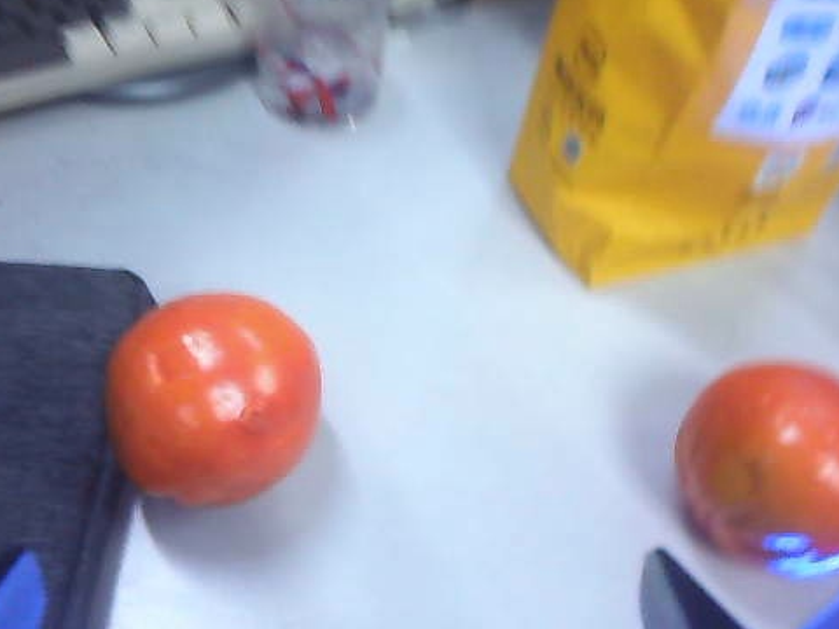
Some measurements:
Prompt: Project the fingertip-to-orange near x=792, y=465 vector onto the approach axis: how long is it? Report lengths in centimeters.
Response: Roughly 13.3 centimetres.

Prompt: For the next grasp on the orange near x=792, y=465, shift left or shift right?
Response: Right.

